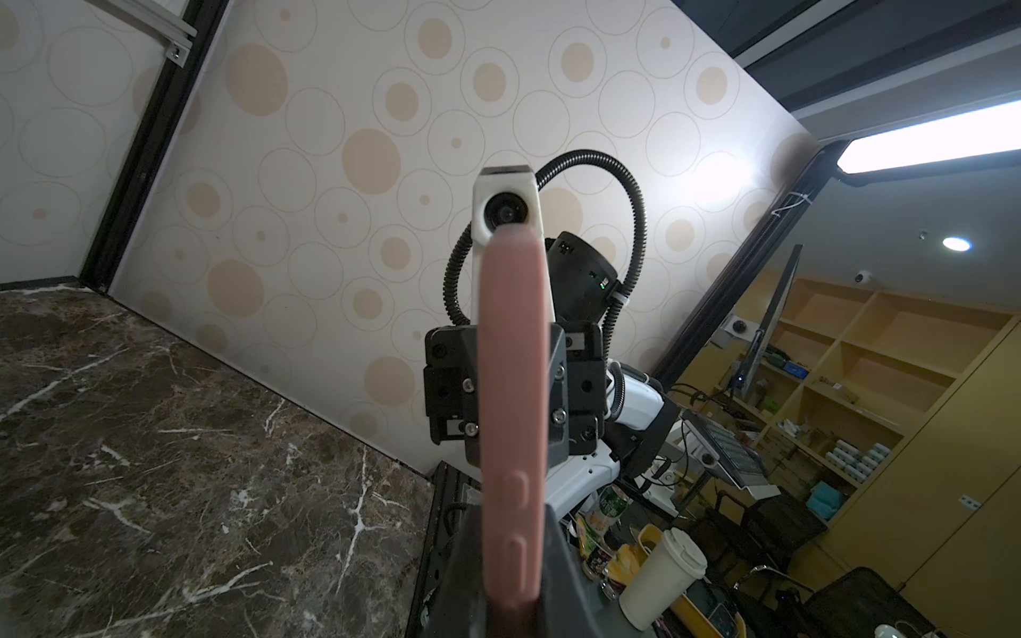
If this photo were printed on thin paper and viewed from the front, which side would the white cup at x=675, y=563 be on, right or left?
Right

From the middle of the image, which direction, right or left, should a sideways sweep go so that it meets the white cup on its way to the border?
Right

